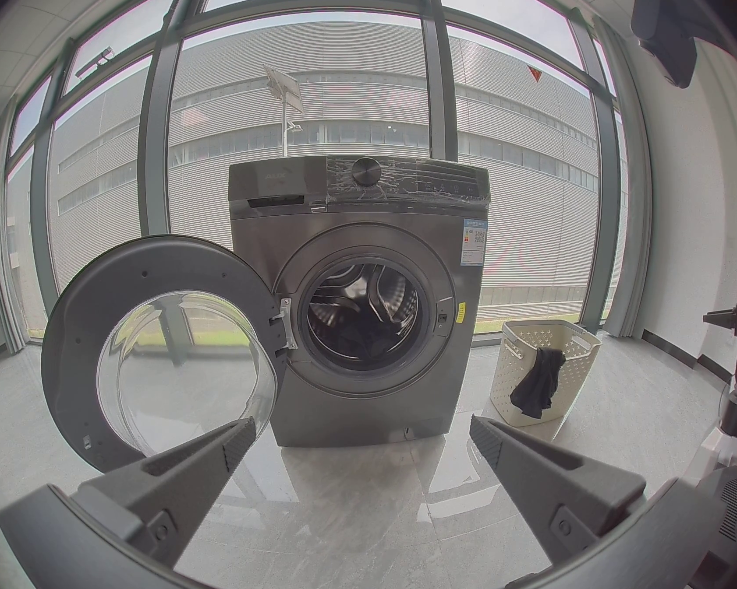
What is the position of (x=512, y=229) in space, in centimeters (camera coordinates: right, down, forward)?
(83.5, -38.7, 118.7)

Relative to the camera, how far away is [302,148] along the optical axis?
3.126 ft

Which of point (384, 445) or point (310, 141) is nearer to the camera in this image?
point (384, 445)

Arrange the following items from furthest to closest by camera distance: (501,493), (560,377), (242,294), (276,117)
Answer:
(276,117), (560,377), (501,493), (242,294)

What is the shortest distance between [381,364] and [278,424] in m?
0.370

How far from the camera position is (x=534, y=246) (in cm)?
124.3

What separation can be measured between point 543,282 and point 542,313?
0.246m

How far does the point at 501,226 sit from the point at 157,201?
1.867 metres

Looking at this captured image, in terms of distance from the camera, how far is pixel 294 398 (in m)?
0.577

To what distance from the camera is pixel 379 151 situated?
1.003m

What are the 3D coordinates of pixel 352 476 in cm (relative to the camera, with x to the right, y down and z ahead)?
(-4.4, 54.8, 56.6)

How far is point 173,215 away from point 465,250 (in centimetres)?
139.3

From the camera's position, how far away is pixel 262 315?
0.426 meters

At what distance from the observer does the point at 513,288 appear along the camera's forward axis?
4.312ft

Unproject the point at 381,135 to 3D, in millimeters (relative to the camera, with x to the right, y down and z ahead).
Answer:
(71, -771, 979)

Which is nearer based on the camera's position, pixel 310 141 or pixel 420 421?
pixel 420 421

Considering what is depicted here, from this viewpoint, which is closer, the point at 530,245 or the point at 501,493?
the point at 501,493

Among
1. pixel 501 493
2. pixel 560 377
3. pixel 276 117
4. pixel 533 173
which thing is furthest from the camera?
pixel 533 173

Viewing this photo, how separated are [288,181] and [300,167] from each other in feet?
0.126

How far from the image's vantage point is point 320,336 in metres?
0.618

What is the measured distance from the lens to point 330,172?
43.6 centimetres

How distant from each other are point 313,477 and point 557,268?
5.984ft

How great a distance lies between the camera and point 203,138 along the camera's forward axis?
0.871 m
